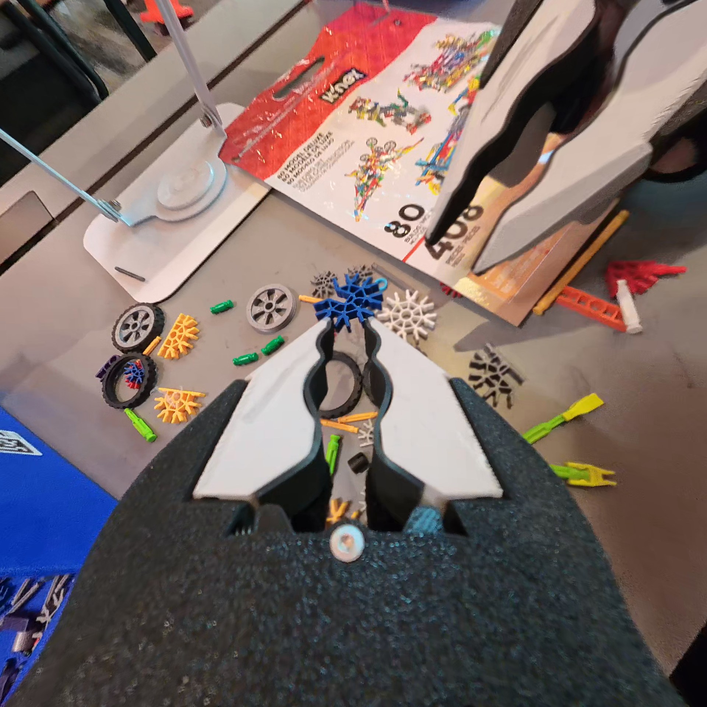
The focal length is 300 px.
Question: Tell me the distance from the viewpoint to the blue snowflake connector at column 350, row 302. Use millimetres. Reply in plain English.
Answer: That's 155 mm.

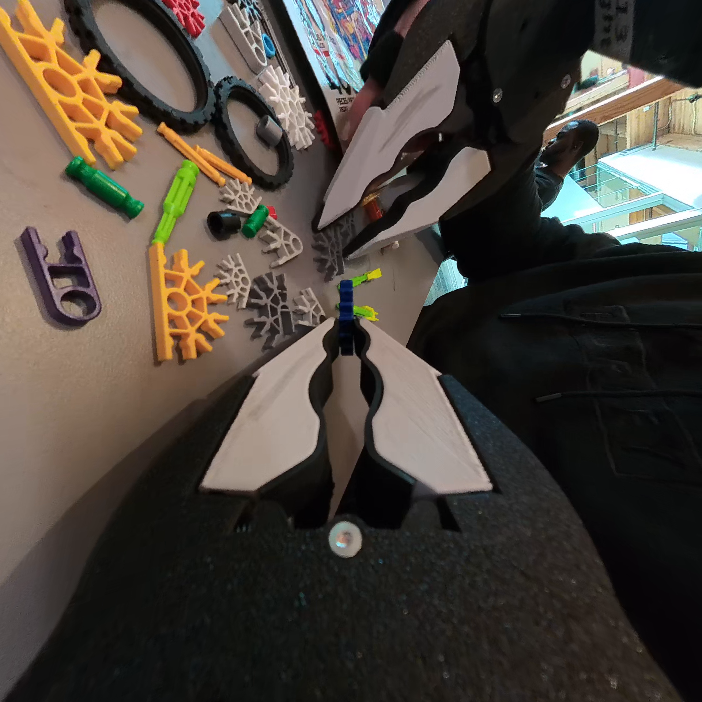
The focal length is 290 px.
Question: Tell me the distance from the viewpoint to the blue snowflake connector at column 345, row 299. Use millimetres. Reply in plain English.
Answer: That's 139 mm.

